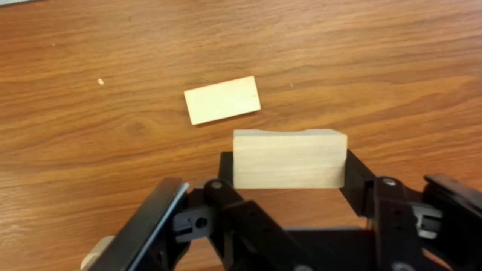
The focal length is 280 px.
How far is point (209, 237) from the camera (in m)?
0.122
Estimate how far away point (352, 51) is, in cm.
24.6
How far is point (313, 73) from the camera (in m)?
0.248
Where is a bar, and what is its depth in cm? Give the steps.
Position in the image: (222, 100)
Opposite edges: (187, 108), (257, 92)
Apparent size = sqrt((257 - 187)^2 + (108 - 92)^2) = 72 px
Actual size ≈ 6.0 cm
Distance from the camera = focal length * actual size / apparent size = 280 * 6.0 / 72 = 23.3 cm
